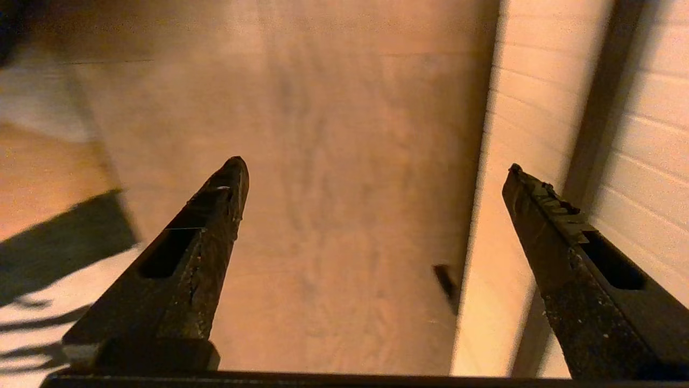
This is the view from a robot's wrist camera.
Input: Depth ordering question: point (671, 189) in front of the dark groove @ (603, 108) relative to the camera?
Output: Yes.
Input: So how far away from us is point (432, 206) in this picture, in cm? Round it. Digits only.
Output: 50
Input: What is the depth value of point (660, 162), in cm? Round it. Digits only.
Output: 16
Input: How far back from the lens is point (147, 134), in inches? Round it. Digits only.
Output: 16
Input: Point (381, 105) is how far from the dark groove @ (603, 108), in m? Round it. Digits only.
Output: 0.26
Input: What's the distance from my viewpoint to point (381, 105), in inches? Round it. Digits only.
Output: 17
